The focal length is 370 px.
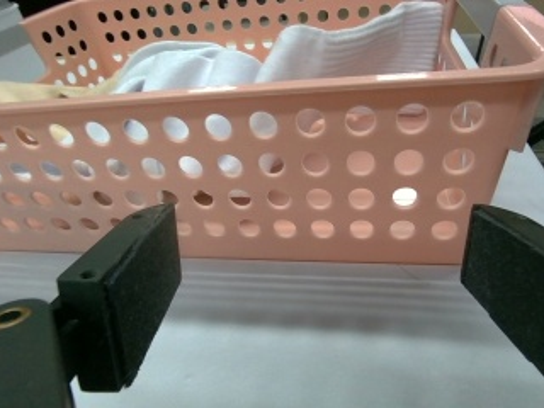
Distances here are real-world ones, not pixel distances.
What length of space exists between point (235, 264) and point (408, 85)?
0.107 meters

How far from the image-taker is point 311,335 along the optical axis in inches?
5.31

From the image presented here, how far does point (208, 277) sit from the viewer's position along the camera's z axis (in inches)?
6.51

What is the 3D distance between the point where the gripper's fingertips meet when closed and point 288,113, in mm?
37

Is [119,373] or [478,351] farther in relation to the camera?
[478,351]

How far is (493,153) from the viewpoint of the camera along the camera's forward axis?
0.355ft

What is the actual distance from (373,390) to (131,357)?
81mm

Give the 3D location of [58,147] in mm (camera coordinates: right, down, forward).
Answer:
(-79, -21, 140)

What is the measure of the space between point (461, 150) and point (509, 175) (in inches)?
3.90

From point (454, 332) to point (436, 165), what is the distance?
0.059 metres

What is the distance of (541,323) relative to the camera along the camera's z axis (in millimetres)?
66

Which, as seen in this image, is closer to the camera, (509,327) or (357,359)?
(509,327)

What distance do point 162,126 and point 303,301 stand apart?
84mm

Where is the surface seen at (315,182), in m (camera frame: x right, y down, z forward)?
(0.015, -0.007, 0.129)

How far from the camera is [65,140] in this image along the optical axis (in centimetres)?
14.0

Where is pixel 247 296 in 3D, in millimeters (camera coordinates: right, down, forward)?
(-10, 39, 154)

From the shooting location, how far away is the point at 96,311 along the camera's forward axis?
0.215ft

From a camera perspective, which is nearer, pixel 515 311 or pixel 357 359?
pixel 515 311

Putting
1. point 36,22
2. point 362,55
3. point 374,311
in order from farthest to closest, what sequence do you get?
point 36,22
point 362,55
point 374,311

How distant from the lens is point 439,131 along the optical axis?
107mm

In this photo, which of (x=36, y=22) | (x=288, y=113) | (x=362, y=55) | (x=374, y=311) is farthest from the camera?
(x=36, y=22)

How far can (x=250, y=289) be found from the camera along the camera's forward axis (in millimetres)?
156

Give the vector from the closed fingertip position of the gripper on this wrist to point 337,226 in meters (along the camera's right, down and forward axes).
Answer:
(0.011, 0.001, 0.032)

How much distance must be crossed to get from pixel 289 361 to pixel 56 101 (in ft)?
0.389

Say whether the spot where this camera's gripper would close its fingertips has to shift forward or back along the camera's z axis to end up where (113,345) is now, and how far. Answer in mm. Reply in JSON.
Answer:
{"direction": "back", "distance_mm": 45}

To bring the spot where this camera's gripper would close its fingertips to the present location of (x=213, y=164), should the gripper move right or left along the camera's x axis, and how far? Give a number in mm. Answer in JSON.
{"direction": "left", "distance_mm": 35}

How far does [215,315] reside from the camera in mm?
150
